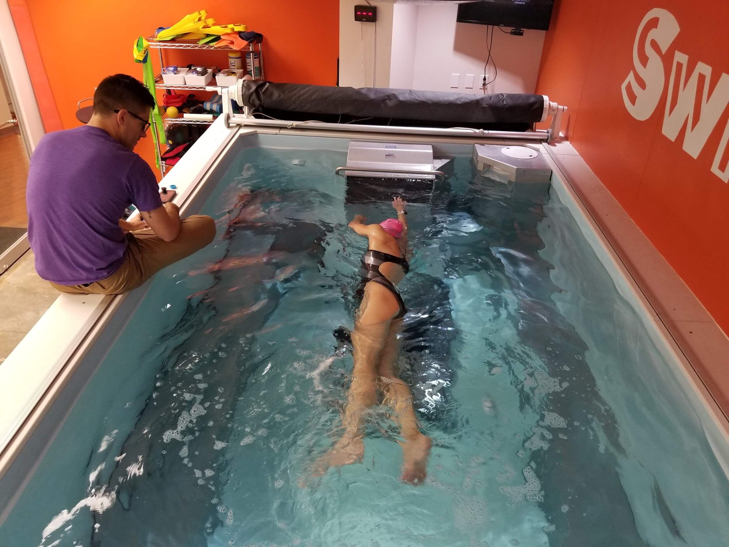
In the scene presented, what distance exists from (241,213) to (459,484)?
1.83 m

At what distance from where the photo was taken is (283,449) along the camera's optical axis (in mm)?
1603

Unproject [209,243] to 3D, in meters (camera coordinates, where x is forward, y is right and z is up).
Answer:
(2.26, -0.66, 0.13)

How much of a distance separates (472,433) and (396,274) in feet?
2.68

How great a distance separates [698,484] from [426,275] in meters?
1.31

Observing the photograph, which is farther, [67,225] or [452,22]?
[452,22]

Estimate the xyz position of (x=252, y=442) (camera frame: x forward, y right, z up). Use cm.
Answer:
(163, -34, -52)

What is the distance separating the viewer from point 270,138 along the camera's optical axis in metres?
3.40

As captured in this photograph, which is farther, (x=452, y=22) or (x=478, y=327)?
(x=452, y=22)

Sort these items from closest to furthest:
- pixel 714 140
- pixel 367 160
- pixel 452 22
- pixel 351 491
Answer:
pixel 351 491, pixel 714 140, pixel 367 160, pixel 452 22

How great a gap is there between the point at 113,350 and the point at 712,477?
5.89ft

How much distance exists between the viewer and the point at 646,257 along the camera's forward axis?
2.23 metres

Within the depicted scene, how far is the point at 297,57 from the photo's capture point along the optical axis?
15.1ft

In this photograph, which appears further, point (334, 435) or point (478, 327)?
point (478, 327)

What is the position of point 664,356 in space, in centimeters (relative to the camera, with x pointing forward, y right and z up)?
(173, 98, -27)

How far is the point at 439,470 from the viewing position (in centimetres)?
156

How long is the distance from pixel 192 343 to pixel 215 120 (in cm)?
222

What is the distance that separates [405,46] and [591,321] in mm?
3119

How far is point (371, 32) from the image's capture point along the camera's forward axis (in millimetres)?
4082

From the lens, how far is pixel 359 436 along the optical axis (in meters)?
1.61

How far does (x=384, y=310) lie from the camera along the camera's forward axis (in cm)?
204

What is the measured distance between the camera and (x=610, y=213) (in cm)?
259

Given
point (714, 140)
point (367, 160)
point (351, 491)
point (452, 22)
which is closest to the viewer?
point (351, 491)
